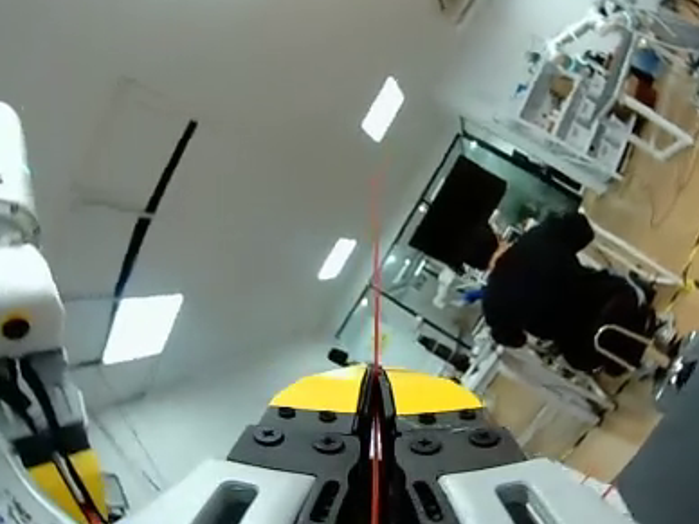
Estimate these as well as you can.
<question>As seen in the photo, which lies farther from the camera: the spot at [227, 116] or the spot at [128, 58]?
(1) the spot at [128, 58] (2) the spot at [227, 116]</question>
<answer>2</answer>
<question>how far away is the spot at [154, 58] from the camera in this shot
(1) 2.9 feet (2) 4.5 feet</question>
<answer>2</answer>
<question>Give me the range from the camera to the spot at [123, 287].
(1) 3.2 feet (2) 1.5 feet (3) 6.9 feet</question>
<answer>3</answer>
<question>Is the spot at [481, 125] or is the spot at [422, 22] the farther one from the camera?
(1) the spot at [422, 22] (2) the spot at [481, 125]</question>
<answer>2</answer>
